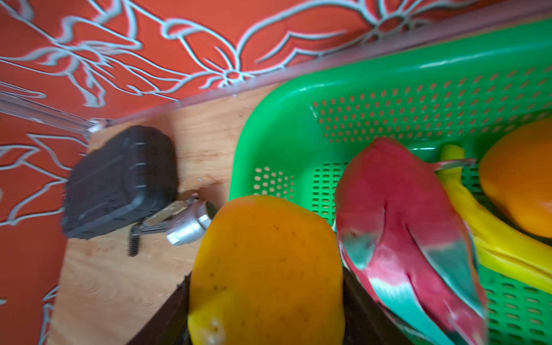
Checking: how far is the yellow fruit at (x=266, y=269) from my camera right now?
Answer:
Roughly 7.0 centimeters.
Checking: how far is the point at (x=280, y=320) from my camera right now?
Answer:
Roughly 6.4 centimeters.
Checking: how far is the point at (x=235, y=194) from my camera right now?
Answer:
Roughly 16.8 centimeters.
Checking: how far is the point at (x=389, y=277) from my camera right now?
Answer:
Roughly 11.6 centimeters.
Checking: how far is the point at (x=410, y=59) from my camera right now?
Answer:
Roughly 12.1 centimeters.
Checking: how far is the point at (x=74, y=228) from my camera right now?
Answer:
Roughly 35.0 centimeters.
